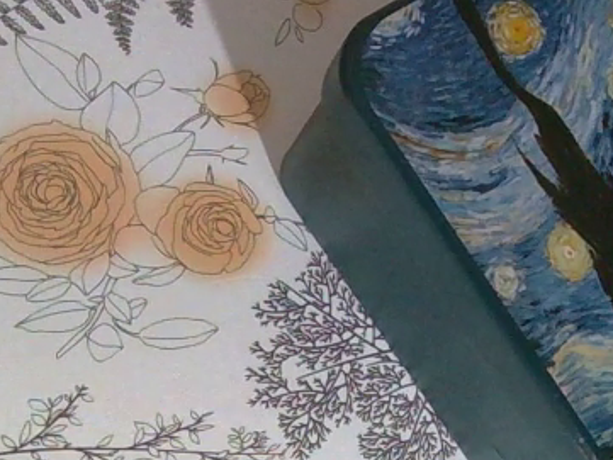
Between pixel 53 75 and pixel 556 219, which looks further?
pixel 53 75

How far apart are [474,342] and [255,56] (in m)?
0.11

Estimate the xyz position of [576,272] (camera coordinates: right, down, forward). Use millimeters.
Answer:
(54, 8, 129)

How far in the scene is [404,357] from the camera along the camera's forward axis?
0.617ft

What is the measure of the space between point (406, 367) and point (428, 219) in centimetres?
8.0

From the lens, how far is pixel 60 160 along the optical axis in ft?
0.60

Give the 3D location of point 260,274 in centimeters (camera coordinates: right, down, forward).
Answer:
(-1.3, 1.3, 19.0)

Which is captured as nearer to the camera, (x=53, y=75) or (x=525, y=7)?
(x=525, y=7)

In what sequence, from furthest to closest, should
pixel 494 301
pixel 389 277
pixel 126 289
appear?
1. pixel 126 289
2. pixel 389 277
3. pixel 494 301

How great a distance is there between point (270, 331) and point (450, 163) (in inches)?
3.25

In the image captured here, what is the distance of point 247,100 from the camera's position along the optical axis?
0.20 metres

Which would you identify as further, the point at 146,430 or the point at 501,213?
the point at 146,430

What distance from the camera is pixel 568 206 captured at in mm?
131

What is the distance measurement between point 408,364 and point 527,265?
7.2 centimetres

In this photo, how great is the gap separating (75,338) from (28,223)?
0.03 meters

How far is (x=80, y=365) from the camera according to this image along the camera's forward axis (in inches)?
6.86

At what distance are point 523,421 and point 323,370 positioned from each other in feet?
0.21

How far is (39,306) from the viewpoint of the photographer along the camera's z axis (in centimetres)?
17.5

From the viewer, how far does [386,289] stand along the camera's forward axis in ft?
0.55

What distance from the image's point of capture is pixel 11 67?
0.19m

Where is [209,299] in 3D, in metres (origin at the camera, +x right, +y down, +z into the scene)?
(-0.027, 0.020, 0.185)

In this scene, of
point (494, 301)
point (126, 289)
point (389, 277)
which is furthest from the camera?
point (126, 289)

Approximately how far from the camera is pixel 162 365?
179 mm
